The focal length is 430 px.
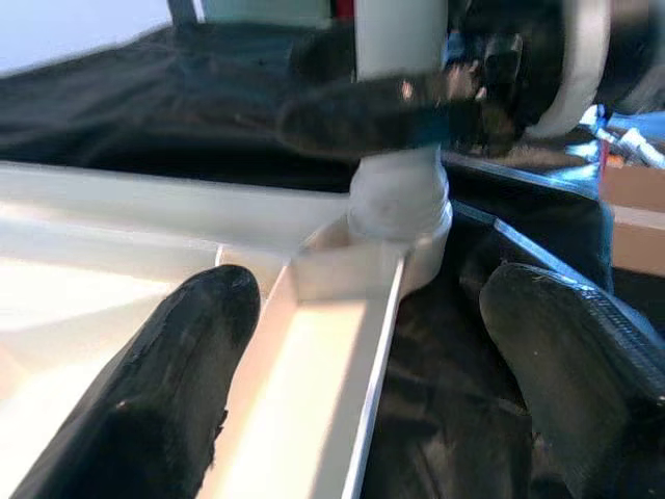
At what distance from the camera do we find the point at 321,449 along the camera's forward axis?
15.7 centimetres

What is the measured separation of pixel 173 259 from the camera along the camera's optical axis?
22.0 cm

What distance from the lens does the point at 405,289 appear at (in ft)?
0.70

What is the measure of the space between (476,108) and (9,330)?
0.24m

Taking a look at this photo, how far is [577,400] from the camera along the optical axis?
0.07 m

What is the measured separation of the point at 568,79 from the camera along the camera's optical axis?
140 mm

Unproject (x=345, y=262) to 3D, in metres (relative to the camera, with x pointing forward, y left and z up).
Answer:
(0.204, -0.004, -0.006)

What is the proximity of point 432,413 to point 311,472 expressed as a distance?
0.05 m

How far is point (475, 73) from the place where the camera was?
0.484 feet

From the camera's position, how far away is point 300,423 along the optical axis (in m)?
0.17

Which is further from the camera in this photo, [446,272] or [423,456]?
[446,272]

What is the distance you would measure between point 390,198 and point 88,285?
0.17 m

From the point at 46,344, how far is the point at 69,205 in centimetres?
10.4

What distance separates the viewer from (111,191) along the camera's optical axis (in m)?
0.25

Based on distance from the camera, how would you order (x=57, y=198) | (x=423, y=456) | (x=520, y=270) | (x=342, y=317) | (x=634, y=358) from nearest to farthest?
(x=634, y=358) → (x=520, y=270) → (x=423, y=456) → (x=342, y=317) → (x=57, y=198)

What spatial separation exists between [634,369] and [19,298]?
0.27 meters

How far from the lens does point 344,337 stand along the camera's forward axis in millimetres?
194

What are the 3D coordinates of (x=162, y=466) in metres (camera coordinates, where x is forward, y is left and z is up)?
(0.061, 0.026, -0.032)

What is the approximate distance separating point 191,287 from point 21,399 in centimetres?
15.4

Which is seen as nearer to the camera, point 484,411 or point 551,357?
point 551,357

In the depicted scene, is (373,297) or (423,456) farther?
(373,297)

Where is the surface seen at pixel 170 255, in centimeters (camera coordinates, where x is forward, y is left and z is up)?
(22.0, 8.8, -0.2)

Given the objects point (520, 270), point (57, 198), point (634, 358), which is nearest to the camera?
point (634, 358)
